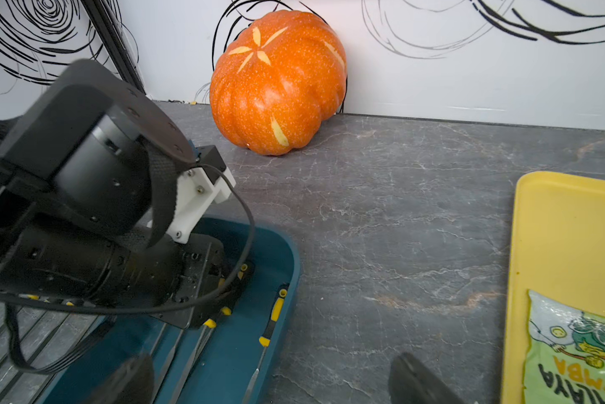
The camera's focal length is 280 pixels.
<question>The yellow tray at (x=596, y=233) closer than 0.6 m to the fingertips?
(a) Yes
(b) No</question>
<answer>(a) Yes</answer>
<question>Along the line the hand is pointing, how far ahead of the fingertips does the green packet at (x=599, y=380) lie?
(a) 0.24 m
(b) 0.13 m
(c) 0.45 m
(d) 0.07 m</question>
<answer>(d) 0.07 m</answer>
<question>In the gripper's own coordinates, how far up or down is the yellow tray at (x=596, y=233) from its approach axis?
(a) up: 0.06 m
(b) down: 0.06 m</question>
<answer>(b) down: 0.06 m</answer>
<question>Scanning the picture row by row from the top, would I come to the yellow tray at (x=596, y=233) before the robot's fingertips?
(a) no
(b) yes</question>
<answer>(b) yes</answer>
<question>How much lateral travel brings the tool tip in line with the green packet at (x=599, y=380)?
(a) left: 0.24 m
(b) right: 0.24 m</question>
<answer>(b) right: 0.24 m</answer>
